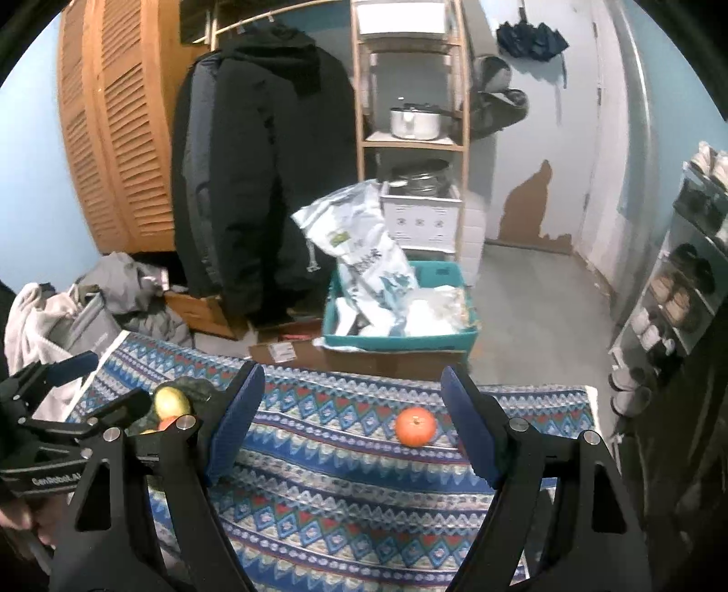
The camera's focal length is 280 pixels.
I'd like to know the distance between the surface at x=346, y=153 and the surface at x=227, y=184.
34 centimeters
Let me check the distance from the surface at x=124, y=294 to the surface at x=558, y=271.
211 centimeters
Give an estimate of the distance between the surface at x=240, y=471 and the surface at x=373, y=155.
98 centimeters
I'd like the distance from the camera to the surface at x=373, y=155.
91 centimeters
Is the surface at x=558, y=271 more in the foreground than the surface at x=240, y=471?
no
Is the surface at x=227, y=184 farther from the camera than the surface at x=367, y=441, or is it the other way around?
the surface at x=227, y=184
